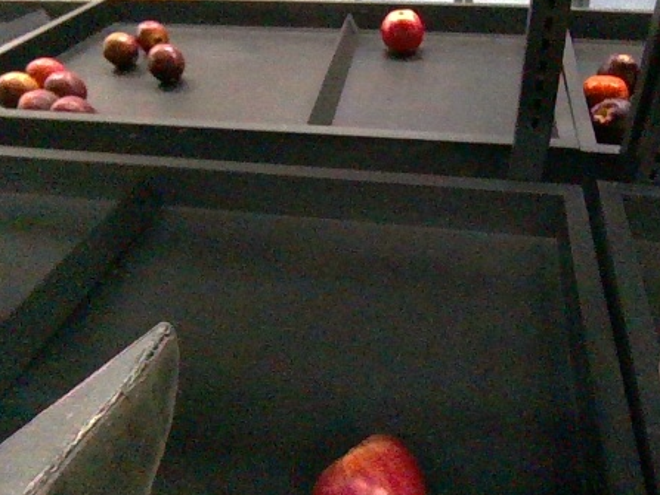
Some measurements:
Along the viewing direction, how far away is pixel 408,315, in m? 0.674
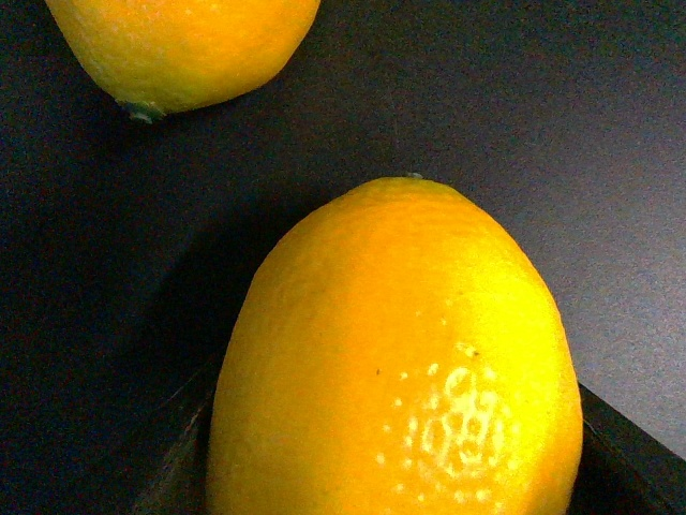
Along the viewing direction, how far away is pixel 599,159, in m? 0.115
